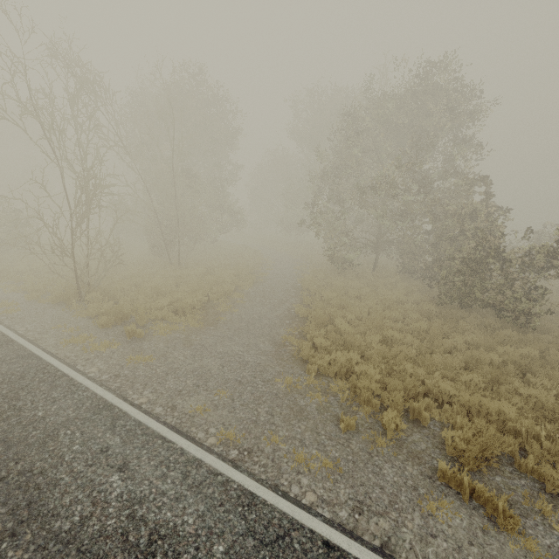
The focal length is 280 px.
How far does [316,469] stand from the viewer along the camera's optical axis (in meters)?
4.79

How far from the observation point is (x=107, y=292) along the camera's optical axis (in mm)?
12367

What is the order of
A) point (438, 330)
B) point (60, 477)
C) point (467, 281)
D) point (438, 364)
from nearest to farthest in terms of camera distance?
point (60, 477) < point (438, 364) < point (438, 330) < point (467, 281)

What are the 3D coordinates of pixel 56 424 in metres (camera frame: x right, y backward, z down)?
(-4.05, -5.07, 2.64)

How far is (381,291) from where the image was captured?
49.1 feet

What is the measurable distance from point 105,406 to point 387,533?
5407 mm

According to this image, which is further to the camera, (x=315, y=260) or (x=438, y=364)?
(x=315, y=260)

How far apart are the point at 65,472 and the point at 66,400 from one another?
1930 millimetres

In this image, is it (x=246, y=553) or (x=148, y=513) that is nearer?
(x=246, y=553)

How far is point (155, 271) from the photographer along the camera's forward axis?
16.6 metres

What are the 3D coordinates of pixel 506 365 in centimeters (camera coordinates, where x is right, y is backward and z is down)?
(664, -819, 252)

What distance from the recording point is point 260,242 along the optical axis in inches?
1303

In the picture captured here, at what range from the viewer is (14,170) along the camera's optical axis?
1232 inches

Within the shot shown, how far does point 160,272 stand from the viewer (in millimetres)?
15500

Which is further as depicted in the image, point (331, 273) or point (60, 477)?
point (331, 273)

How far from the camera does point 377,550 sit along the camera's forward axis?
3.61 metres

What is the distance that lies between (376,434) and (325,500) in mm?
1817

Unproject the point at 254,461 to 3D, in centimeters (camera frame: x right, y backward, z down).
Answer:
(-43, -481, 314)

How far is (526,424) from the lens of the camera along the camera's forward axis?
5785 mm

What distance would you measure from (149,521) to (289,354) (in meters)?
5.65

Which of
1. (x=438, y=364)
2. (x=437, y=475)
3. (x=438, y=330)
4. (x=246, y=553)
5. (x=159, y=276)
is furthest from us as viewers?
(x=159, y=276)

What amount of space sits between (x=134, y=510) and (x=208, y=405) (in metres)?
2.41

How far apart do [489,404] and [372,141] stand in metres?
15.7
